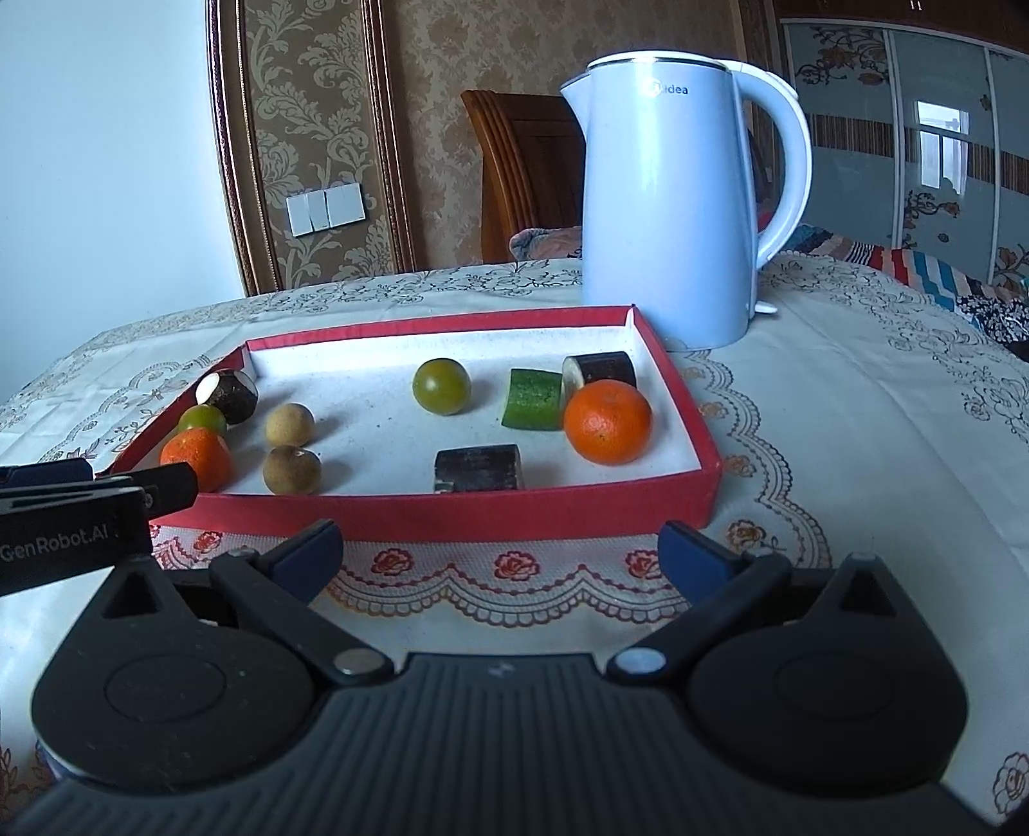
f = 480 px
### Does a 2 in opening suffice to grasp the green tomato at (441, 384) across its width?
yep

